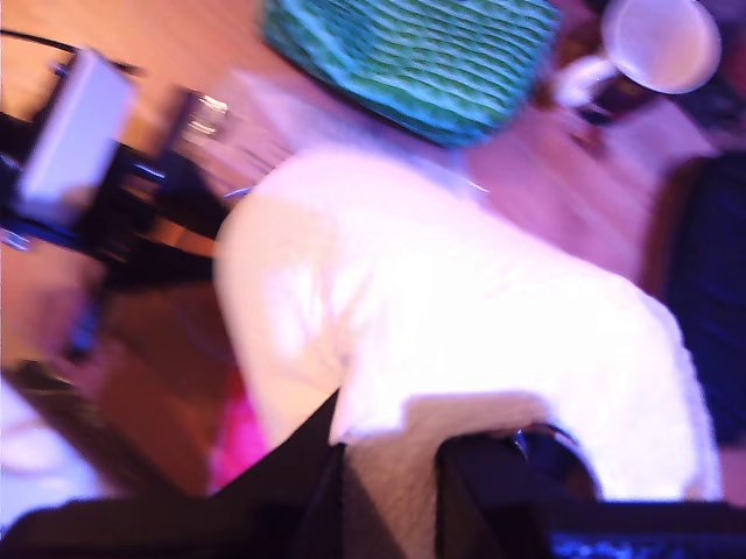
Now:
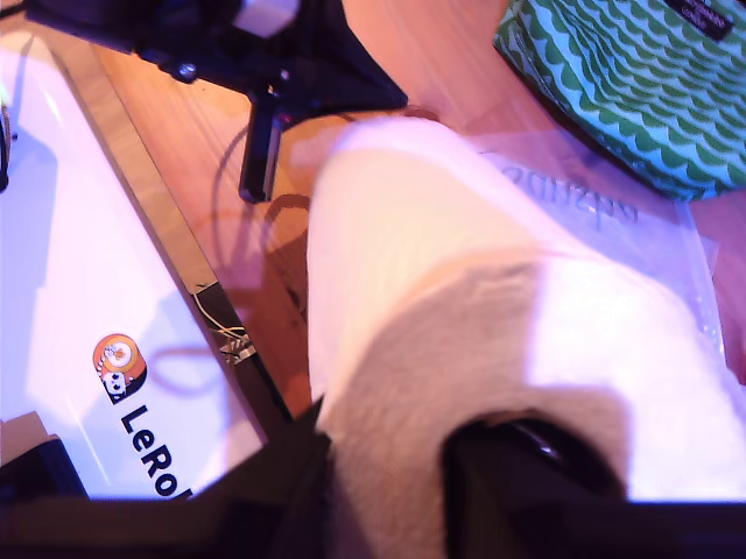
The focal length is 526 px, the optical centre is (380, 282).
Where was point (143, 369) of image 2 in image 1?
out of view
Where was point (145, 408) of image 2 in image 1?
out of view
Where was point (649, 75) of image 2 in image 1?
[402, 40]
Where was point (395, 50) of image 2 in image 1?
[161, 60]
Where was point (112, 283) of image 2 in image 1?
out of view
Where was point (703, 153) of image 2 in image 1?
[461, 101]
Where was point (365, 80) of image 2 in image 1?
moved
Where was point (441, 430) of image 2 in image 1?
moved
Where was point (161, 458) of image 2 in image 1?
hidden
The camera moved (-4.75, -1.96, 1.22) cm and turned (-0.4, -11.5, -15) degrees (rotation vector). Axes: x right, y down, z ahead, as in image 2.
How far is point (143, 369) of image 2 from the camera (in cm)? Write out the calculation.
In image 1: out of view, so can't triangulate
Depth ~ 39.3 cm
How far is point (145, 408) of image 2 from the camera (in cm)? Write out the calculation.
In image 1: out of view, so can't triangulate
Depth ~ 38.9 cm
